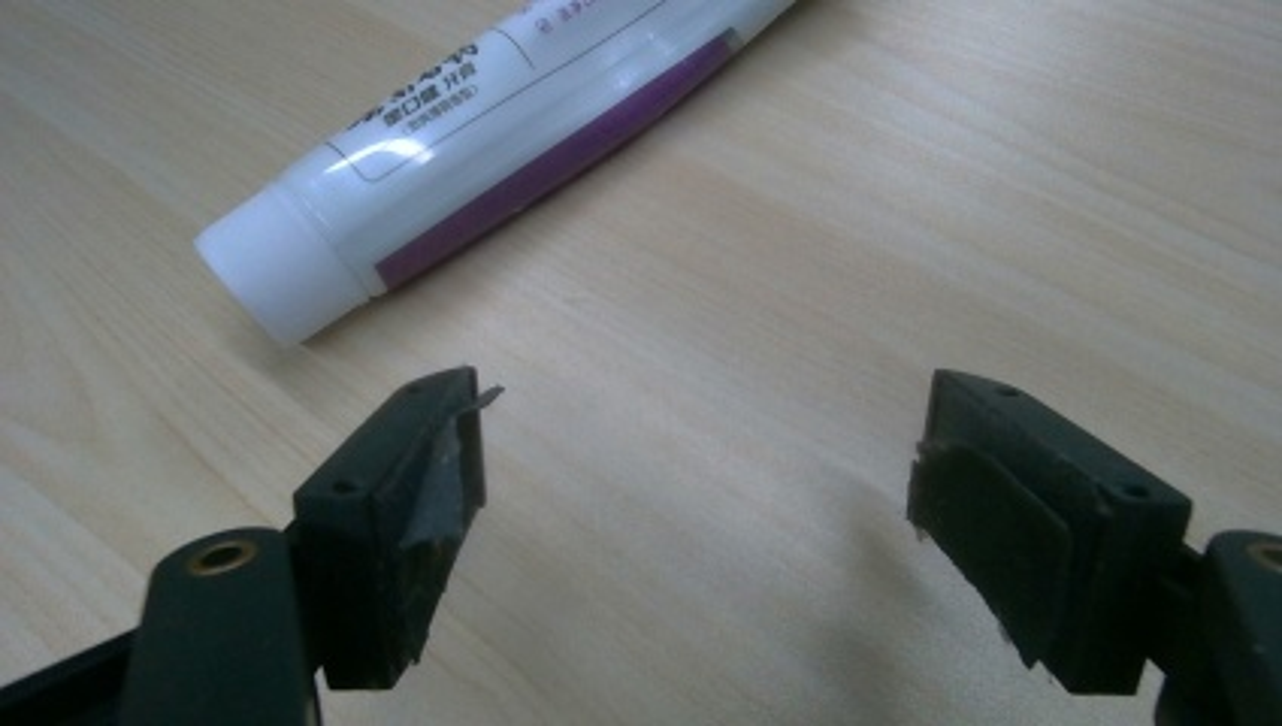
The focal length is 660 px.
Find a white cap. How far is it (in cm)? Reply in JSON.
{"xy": [273, 261], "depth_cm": 12.3}
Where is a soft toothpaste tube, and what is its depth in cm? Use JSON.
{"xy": [575, 71], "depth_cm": 14.4}
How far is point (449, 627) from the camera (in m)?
0.117
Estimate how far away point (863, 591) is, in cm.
11.5
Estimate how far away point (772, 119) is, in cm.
16.5
